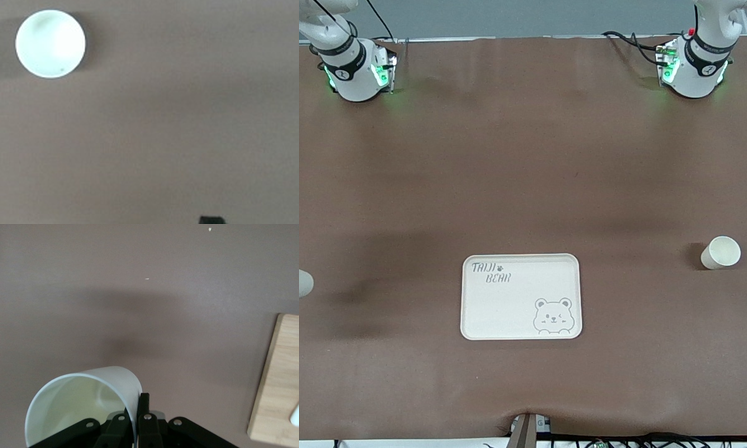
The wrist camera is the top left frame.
### Give your best guess for how wide the cup near (51, 43) is. (in inches) Tell me briefly.
The cup near (51, 43): about 3.1 inches.

